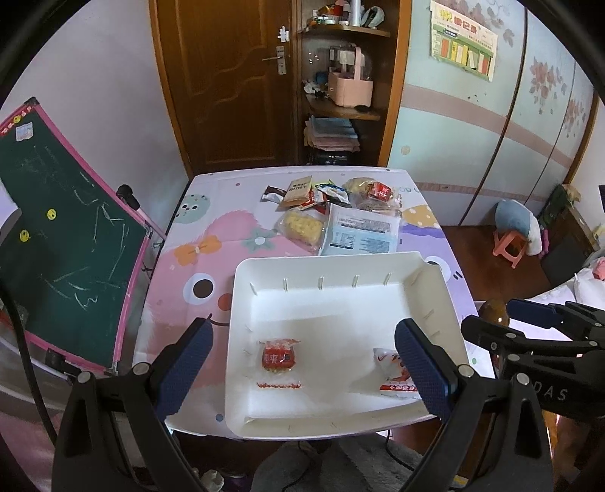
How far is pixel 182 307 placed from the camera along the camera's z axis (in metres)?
0.383

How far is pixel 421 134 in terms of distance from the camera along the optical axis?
88.9 cm

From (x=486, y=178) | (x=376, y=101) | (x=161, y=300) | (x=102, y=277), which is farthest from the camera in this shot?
(x=486, y=178)

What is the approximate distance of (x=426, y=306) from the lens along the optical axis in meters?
0.351

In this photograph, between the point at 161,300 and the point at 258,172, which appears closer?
the point at 161,300

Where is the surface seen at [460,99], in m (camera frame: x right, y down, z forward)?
(0.745, -0.734, 0.707)

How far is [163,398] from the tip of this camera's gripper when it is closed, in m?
0.086

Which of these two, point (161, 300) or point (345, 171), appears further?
point (345, 171)

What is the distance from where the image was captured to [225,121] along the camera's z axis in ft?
4.329

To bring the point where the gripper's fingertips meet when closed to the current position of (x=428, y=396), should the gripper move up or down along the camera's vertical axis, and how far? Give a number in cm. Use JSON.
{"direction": "down", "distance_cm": 2.1}

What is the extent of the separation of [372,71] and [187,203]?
0.984m

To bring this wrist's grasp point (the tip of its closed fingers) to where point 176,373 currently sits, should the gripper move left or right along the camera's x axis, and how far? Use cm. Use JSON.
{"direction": "left", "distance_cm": 4.8}

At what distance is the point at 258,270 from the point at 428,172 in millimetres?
1144

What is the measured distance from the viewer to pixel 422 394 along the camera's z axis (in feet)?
0.247

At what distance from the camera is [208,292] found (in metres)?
0.403

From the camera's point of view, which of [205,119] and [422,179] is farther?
[205,119]

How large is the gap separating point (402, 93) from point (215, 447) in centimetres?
168.7

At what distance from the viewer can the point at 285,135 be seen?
1444mm

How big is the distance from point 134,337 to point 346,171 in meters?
1.168

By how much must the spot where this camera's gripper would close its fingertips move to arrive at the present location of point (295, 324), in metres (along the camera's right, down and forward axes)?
(-0.008, 0.074, 0.234)

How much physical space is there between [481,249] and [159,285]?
1.860 m

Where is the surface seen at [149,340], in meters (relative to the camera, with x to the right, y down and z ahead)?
(-0.277, 0.153, 0.340)

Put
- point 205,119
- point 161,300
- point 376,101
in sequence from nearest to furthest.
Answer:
point 161,300
point 376,101
point 205,119

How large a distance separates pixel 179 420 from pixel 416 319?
1.410ft

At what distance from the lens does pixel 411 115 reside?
2.662ft

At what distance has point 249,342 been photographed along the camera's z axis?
339 millimetres

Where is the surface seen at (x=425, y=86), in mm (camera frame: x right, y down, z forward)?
(528, -723, 687)
